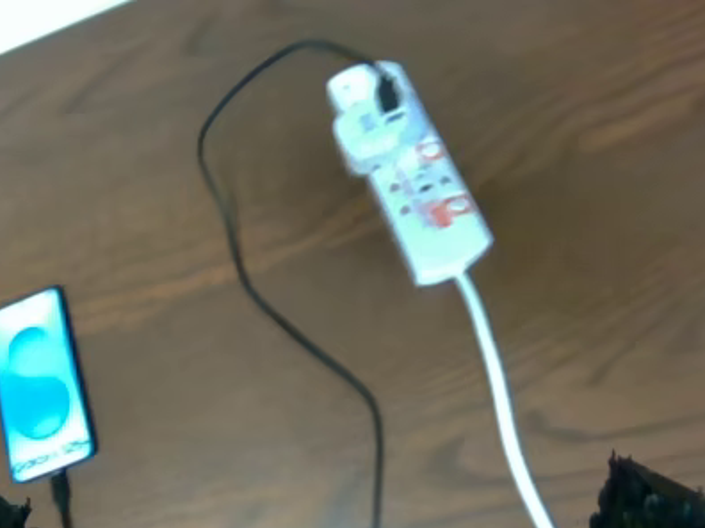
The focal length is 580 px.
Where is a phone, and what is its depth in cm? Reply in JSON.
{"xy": [41, 399], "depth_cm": 48.7}
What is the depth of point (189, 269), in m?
0.508
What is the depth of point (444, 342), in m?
0.452
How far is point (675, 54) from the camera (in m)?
0.490
